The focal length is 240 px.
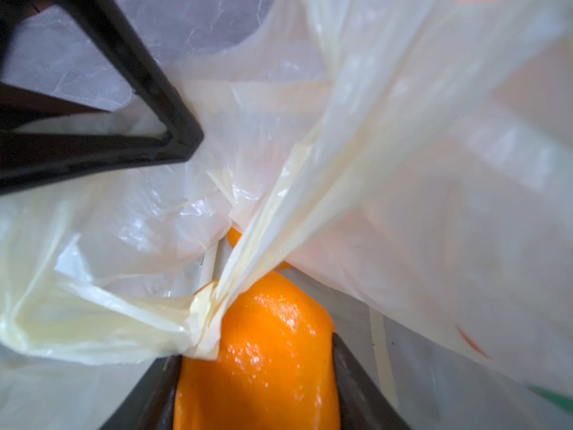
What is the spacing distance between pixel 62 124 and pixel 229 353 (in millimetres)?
83

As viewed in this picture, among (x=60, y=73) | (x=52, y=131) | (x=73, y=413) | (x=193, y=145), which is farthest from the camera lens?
(x=60, y=73)

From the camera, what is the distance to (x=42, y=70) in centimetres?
24.2

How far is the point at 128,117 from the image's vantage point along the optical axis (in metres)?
0.077

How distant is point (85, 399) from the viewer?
0.151 meters

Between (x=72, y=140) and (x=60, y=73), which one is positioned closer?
(x=72, y=140)

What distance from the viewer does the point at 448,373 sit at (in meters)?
0.171

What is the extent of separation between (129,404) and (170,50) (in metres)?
0.311

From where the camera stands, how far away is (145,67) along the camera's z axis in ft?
0.195

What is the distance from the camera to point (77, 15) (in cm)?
4.2

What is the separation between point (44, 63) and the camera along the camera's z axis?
245 mm

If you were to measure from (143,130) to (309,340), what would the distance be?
0.088 meters

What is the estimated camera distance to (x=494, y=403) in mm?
169

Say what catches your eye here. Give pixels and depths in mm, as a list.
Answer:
- orange [266, 364]: 75 mm

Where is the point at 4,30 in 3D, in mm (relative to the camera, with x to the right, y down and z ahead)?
(-51, -31, 36)

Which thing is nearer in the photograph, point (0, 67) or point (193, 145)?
point (0, 67)

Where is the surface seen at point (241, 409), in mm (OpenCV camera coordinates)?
(-13, 52, 70)
